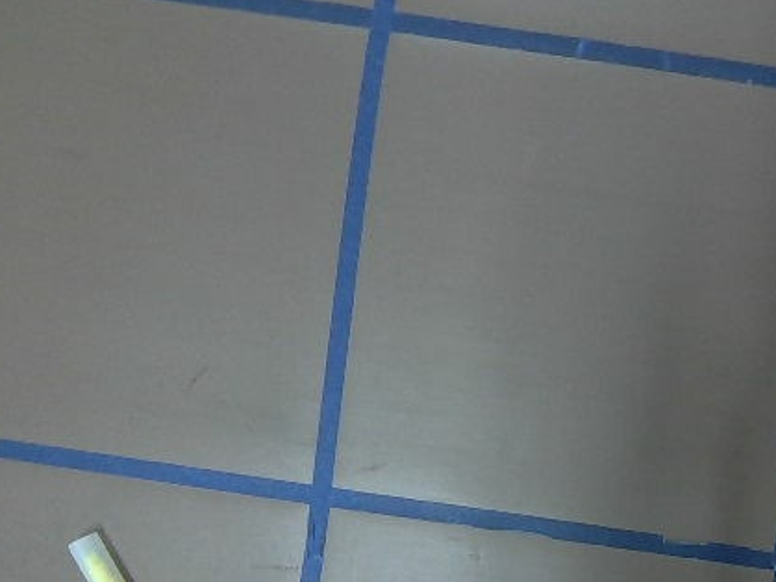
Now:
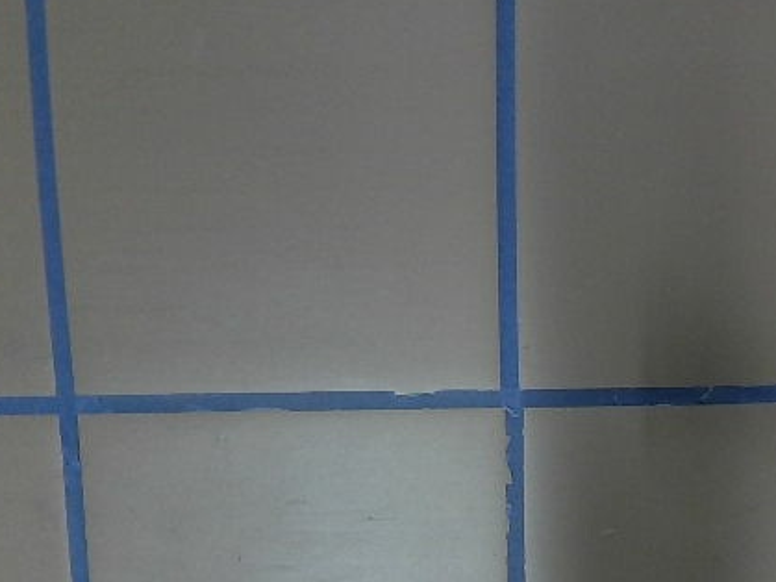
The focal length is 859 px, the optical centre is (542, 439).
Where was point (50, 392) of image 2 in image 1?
[307, 479]
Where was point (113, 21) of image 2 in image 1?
[450, 119]
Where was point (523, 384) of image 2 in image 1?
out of view
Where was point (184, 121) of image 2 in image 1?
[502, 230]
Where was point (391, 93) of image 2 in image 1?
[718, 237]
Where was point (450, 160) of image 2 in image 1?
[766, 312]
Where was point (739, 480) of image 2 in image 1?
out of view
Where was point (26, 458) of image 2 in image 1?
[266, 545]
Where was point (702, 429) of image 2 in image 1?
out of view
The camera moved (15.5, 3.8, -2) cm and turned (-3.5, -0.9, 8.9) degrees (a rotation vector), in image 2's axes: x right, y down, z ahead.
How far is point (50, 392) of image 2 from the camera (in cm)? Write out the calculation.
Match in image 1: (307, 479)
Lens distortion: small
Corrected for the turn = (307, 479) rotated by (3.5, 0.9, -8.9) degrees = (327, 461)
Disparity in x = 327 - 50 = 277 px
Pixels from centre = 327 - 542 = -215 px
Depth = (focal length * move right - pixels from centre * move ahead) / disparity = (859 * 15.5 - (-215) * (-2)) / 277 = (13314.5 - 430) / 277 = 12884.5 / 277 = 46.5 cm
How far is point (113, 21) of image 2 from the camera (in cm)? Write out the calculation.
Match in image 1: (450, 119)
Lens distortion: small
Corrected for the turn = (450, 119) rotated by (3.5, 0.9, -8.9) degrees = (408, 76)
Disparity in x = 408 - 113 = 295 px
Pixels from centre = 408 - 542 = -134 px
Depth = (focal length * move right - pixels from centre * move ahead) / disparity = (859 * 15.5 - (-134) * (-2)) / 295 = (13314.5 - 268) / 295 = 13046.5 / 295 = 44.2 cm
